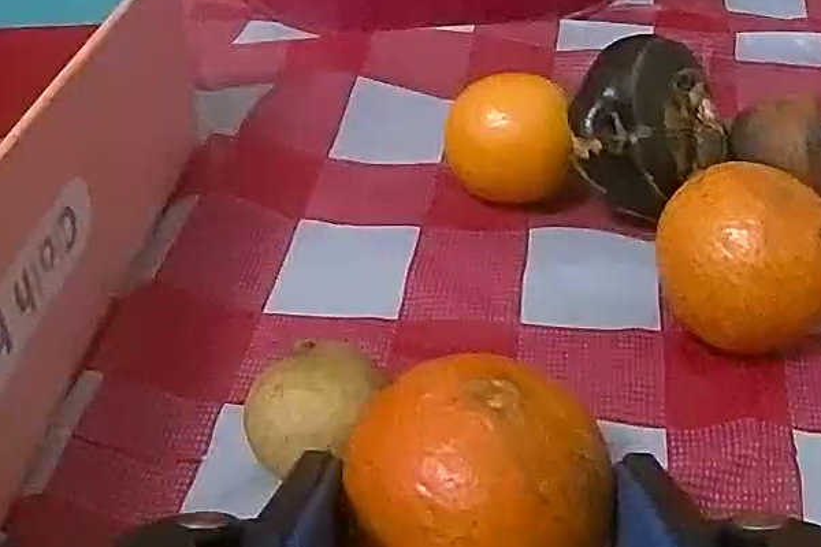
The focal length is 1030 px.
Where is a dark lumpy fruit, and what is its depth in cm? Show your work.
Position in the image: (643, 111)
Edge pixels: (582, 176), (704, 69)
Size in pixels = sqrt((704 - 582)^2 + (176 - 69)^2) = 162 px
Actual size: about 3.9 cm
Distance = focal length * actual size / size in pixels = 1030 * 3.9 / 162 = 24.8 cm
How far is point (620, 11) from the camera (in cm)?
35.2
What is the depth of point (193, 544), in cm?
9.7
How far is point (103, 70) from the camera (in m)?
0.208
